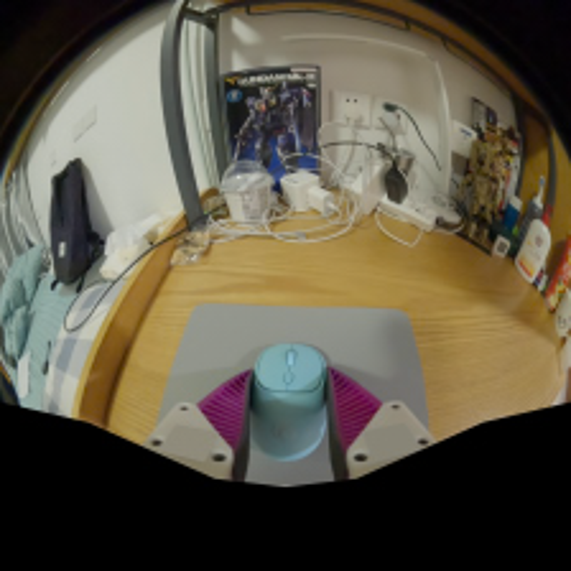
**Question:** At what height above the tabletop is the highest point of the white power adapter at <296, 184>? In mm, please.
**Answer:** about 62 millimetres

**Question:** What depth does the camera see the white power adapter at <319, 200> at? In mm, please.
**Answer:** about 378 millimetres

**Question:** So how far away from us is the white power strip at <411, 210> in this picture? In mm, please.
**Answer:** about 362 millimetres

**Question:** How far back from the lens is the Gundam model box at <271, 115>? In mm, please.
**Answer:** about 338 millimetres

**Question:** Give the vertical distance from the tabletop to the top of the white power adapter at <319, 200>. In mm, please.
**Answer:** about 47 millimetres

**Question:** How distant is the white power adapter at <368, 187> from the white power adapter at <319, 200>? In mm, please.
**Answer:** about 91 millimetres

